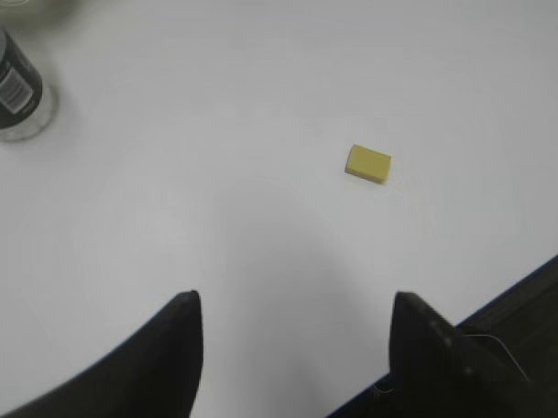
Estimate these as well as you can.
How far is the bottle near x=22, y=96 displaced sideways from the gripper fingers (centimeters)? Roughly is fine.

18 centimeters left

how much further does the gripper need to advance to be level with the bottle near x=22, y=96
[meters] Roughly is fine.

0.21 meters

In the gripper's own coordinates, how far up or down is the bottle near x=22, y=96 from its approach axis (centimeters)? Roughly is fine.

3 centimeters up

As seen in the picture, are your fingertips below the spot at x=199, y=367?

no

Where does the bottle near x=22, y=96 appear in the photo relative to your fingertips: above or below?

above

